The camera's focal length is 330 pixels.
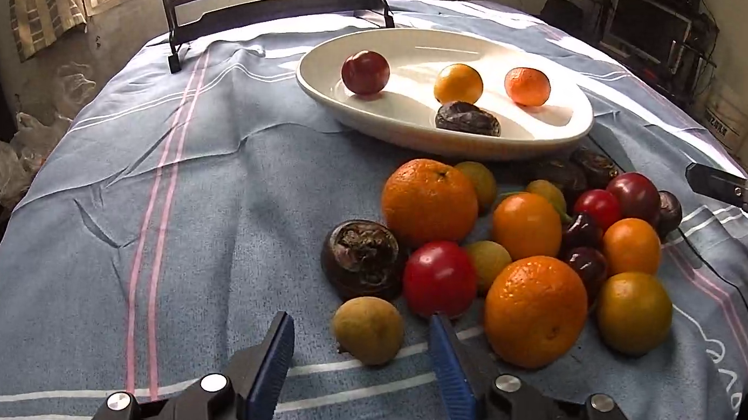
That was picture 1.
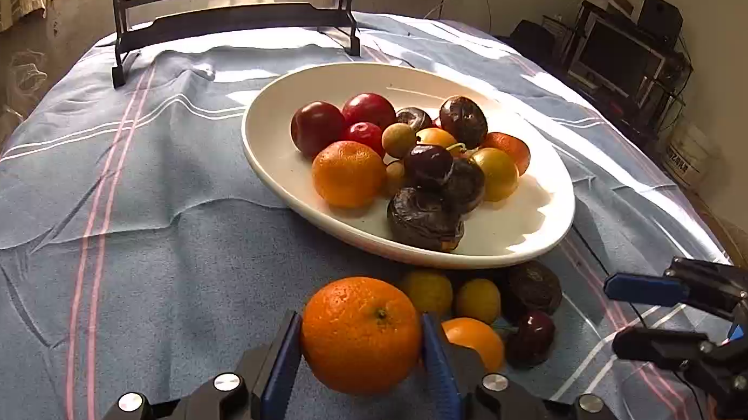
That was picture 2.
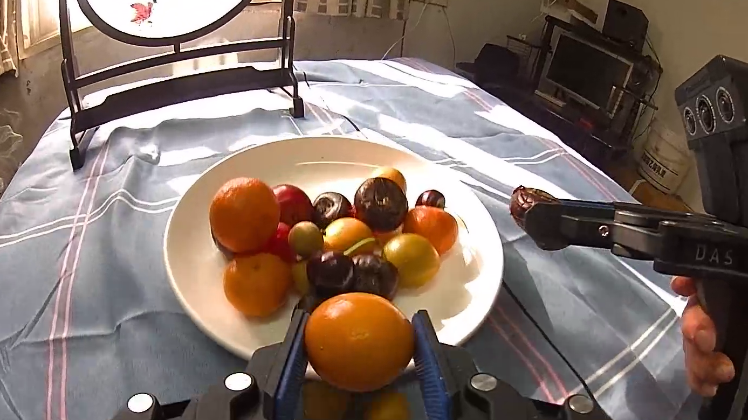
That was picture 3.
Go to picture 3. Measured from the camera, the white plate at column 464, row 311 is 210 mm away.
